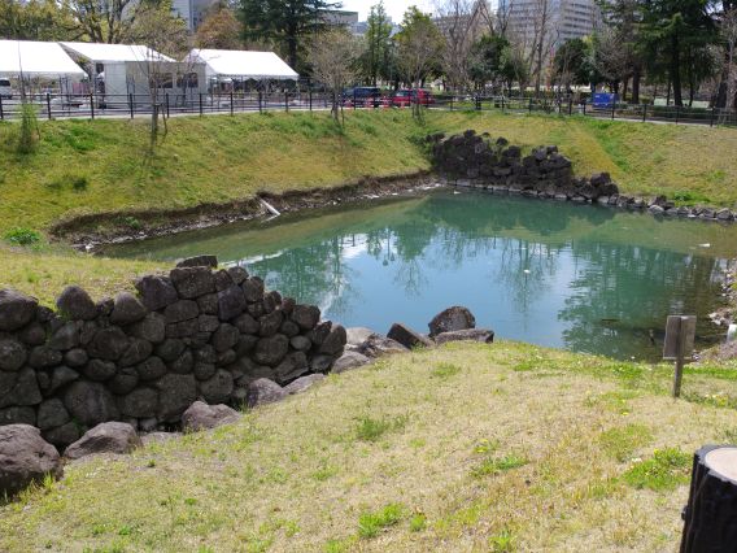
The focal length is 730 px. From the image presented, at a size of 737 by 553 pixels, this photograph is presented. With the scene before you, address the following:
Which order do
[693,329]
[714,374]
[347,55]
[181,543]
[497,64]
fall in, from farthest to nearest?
[497,64]
[347,55]
[714,374]
[693,329]
[181,543]

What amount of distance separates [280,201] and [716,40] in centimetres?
2943

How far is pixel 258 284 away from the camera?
13908 mm

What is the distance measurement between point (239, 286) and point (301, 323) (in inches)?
60.2

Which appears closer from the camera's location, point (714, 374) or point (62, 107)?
point (714, 374)

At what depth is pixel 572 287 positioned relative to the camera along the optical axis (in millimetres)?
21965

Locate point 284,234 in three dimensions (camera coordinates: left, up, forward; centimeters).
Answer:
(321, 162, 2798)

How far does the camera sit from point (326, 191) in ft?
113

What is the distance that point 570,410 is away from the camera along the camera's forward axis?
8.57m

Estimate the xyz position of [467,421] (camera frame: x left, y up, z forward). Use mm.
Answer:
(-1258, -1832, 9178)

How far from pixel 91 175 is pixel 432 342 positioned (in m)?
17.7

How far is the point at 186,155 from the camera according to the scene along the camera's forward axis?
31.6 metres

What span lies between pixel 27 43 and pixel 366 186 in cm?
1788

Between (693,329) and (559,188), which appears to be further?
(559,188)

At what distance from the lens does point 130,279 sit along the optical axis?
41.7ft

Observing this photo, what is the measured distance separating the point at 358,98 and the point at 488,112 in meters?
8.74

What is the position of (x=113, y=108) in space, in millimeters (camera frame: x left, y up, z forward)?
(12091, 7973, 34736)

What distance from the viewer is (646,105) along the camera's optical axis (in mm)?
43306

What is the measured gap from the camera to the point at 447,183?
4157 centimetres

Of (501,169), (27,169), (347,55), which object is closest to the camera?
(27,169)

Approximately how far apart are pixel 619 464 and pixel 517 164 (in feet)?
113

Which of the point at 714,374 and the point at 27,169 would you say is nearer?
the point at 714,374

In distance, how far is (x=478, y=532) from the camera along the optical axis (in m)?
5.94
